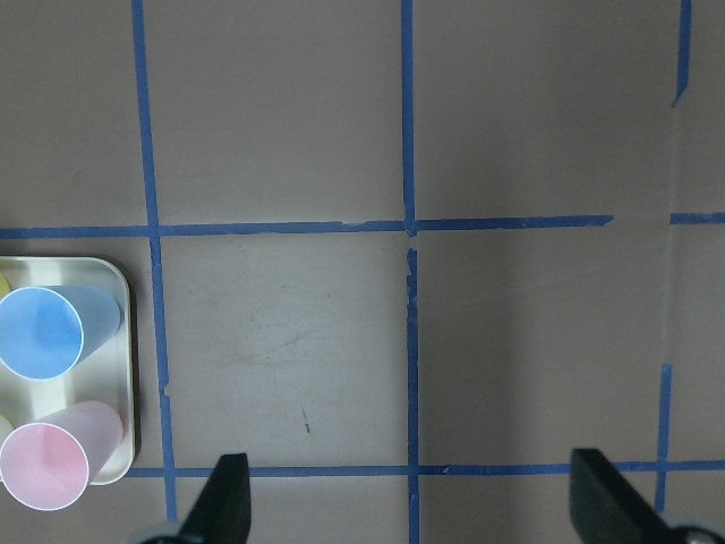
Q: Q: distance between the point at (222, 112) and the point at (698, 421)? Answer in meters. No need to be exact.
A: Approximately 0.53 meters
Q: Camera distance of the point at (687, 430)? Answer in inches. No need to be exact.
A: Approximately 20 inches
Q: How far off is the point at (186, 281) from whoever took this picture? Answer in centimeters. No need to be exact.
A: Approximately 50 centimeters
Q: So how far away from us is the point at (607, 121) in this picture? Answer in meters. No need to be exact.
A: Approximately 0.47 meters
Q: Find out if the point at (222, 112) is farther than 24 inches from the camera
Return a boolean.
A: False
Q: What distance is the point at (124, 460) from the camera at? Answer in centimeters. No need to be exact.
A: Approximately 51 centimeters
